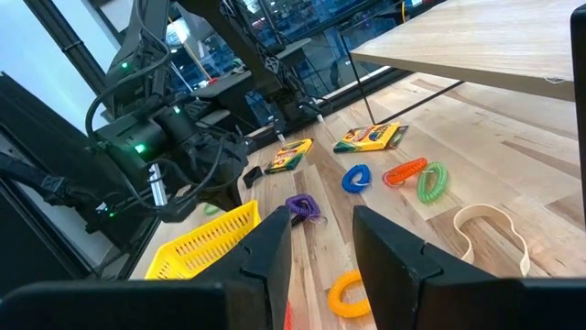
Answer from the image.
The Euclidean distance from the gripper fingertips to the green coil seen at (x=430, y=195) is 0.254 m.
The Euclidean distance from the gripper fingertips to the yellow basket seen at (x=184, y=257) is 0.358 m.
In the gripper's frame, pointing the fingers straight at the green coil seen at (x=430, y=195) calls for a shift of 0.131 m to the right and 0.089 m down.
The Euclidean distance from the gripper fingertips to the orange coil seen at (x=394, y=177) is 0.294 m.
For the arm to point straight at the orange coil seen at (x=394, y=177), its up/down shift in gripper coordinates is 0.092 m down.
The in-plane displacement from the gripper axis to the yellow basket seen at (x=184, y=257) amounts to 0.173 m to the left and 0.203 m down.
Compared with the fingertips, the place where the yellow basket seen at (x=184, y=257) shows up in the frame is lower.
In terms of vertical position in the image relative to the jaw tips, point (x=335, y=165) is further up.
